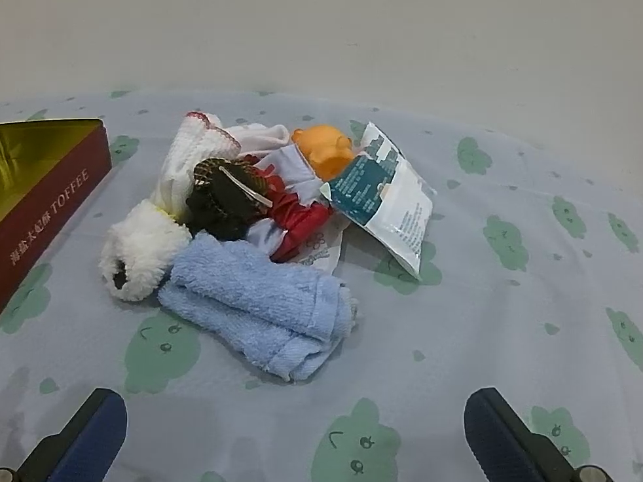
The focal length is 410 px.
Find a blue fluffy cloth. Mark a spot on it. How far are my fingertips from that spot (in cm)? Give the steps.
Where the fingertips would meet: pixel (297, 387), depth ≈ 12.9 cm
Blue fluffy cloth: pixel (285, 315), depth ≈ 21.1 cm
Ahead = object depth - fingertip depth = 21.1 - 12.9 = 8.2 cm
Right of the fingertips ≈ -0.6 cm
Down from the fingertips ≈ -1.5 cm
Distance = √(ahead² + right² + down²) = √(8.2² + (-0.6)² + (-1.5)²) = 8.4 cm
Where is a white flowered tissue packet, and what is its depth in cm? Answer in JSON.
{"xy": [380, 191], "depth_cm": 27.9}
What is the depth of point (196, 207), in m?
0.249
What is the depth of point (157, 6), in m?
0.421
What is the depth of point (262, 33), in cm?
43.7
